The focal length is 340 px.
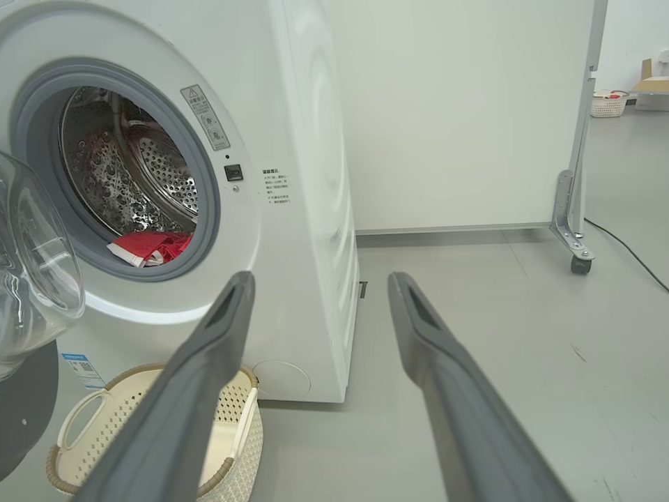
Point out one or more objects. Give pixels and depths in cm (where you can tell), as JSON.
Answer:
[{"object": "clothes", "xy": [150, 245], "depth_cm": 51.3}, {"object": "basket", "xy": [224, 456]}]

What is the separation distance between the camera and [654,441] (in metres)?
0.48

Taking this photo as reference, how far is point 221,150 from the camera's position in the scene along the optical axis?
0.39 metres

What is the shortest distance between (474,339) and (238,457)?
487mm

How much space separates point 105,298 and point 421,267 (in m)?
0.73

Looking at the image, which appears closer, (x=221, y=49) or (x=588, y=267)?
(x=221, y=49)

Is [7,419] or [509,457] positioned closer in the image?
[509,457]

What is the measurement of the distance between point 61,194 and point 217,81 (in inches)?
12.50

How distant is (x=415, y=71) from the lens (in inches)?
31.58

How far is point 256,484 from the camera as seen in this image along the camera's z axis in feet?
1.59

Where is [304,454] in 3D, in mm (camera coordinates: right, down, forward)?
(-46, 309, 515)

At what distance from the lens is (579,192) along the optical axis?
912 millimetres

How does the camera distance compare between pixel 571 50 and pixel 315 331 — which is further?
pixel 571 50

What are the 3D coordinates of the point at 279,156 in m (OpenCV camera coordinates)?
(-0.060, -0.103, 0.368)

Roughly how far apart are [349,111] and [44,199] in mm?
684

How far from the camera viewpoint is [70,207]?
472 millimetres

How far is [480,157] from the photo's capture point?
88.7cm

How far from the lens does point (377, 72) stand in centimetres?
80.9
